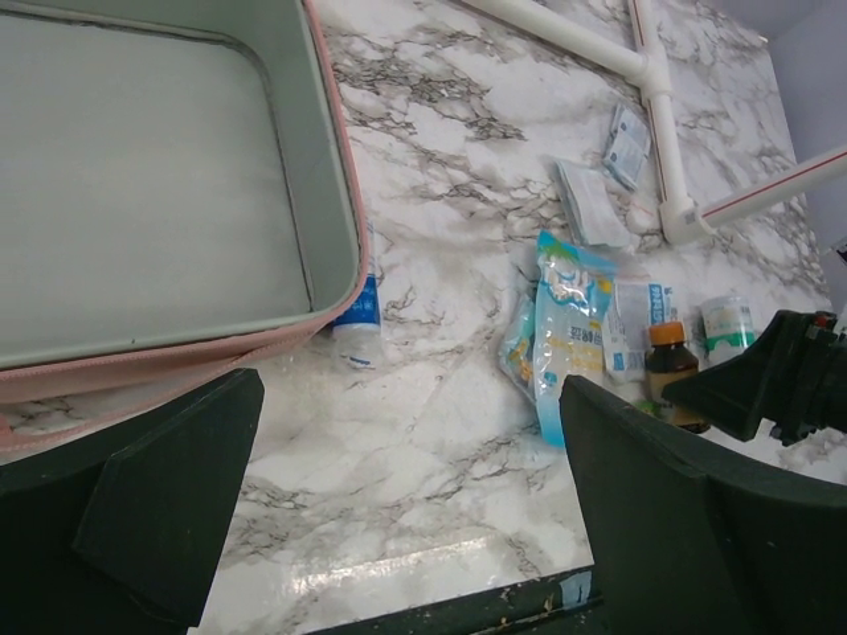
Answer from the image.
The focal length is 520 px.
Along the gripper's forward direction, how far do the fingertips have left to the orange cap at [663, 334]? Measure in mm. 207 millimetres
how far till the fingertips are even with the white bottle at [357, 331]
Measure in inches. 4.8 inches
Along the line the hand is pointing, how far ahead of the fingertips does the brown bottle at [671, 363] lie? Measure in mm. 183 millimetres
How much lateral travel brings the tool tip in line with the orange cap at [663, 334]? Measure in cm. Right 21.7 centimetres
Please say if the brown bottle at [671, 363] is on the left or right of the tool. Right
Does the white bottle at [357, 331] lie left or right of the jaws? Left
